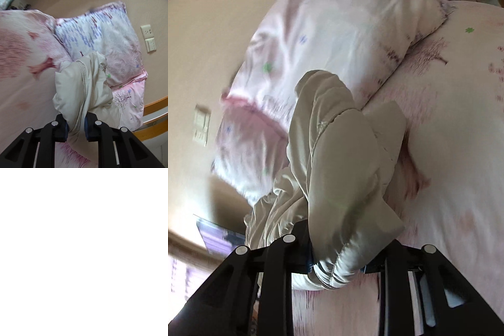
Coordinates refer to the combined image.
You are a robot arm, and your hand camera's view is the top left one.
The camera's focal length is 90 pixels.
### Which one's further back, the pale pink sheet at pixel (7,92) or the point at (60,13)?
the point at (60,13)

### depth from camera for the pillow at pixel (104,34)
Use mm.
approx. 326 millimetres

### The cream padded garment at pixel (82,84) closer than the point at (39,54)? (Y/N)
Y

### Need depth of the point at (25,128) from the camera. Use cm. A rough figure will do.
approx. 11 centimetres

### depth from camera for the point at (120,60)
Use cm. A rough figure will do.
approx. 39 centimetres

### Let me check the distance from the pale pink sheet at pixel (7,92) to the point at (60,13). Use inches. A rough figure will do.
approx. 20 inches

